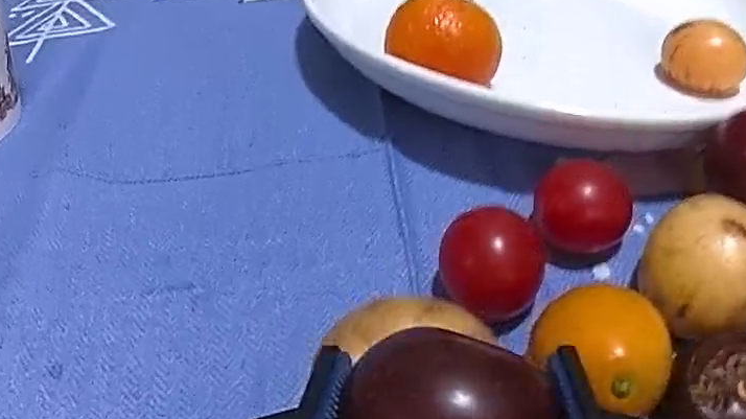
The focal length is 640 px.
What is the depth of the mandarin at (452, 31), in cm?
23.9
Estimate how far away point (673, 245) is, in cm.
17.7
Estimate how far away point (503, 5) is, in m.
0.337
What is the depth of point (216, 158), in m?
0.238
